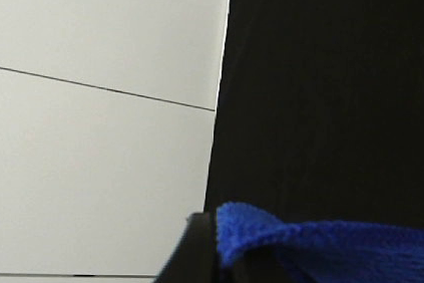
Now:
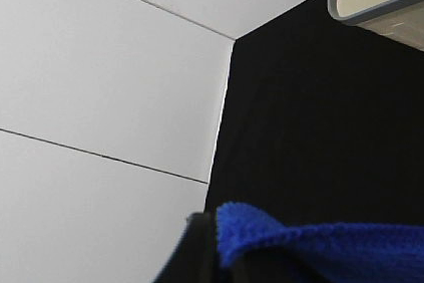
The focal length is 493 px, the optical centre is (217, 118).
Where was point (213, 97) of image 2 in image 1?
[214, 21]
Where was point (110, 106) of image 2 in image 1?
[109, 36]
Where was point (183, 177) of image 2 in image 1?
[188, 105]
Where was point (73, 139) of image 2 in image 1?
[74, 71]
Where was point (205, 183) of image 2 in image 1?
[212, 110]
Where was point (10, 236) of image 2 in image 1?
[21, 169]
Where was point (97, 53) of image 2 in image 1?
out of view
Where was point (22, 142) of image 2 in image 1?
[22, 76]
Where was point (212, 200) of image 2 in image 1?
[220, 128]
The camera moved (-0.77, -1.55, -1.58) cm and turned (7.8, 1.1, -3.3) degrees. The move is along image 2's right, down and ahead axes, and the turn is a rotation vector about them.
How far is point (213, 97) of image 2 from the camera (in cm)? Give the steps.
In image 1: (214, 21)
Lens distortion: small
Corrected for the turn = (214, 21) rotated by (-7.8, -1.1, 3.3) degrees = (208, 89)
Disparity in y = 89 - 97 = -8 px, too small to triangulate
Depth ≈ 100.8 cm
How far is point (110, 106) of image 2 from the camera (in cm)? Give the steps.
In image 1: (109, 36)
Lens distortion: small
Corrected for the turn = (109, 36) rotated by (-7.8, -1.1, 3.3) degrees = (104, 97)
Disparity in y = 97 - 106 = -9 px, too small to triangulate
Depth ≈ 89.7 cm
